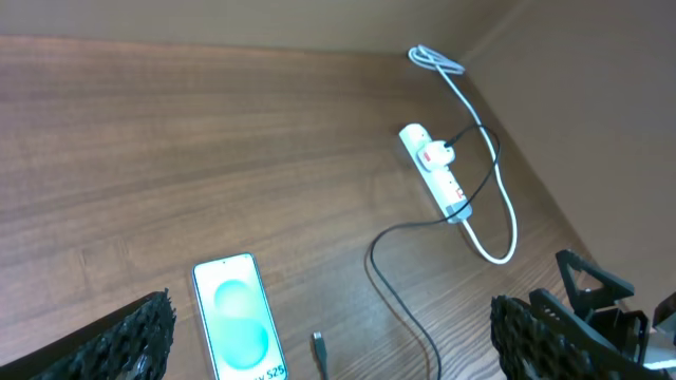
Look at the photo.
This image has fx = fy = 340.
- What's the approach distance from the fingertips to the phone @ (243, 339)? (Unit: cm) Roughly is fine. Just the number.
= 19
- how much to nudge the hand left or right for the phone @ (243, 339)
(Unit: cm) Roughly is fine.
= left by 10
